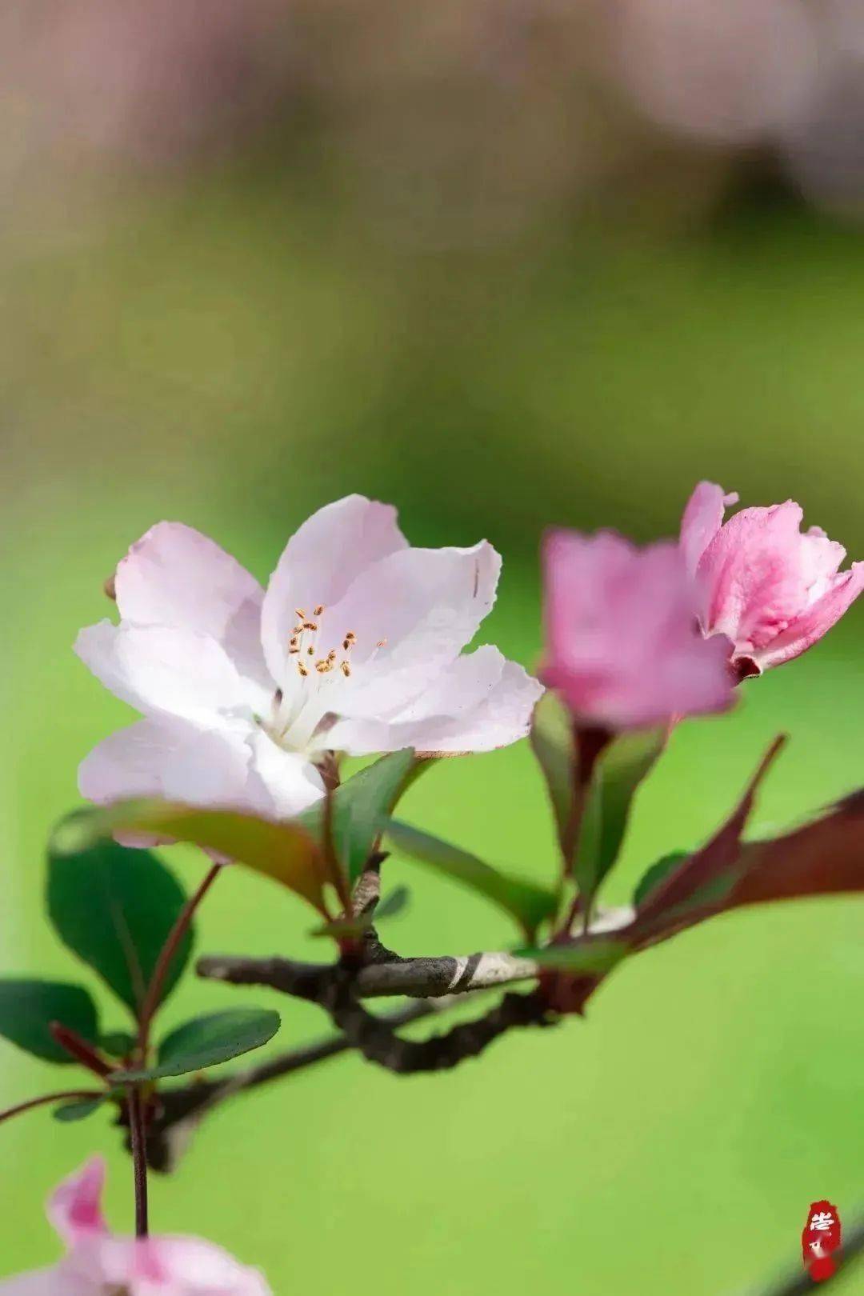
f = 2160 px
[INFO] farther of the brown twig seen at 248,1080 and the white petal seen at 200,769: The brown twig.
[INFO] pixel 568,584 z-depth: 6.3 inches.
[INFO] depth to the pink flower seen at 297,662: 8.6 inches.
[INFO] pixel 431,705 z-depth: 8.1 inches.
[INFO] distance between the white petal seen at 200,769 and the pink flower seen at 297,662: 1.0 inches.
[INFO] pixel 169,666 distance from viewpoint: 8.1 inches.
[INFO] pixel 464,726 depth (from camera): 8.0 inches.
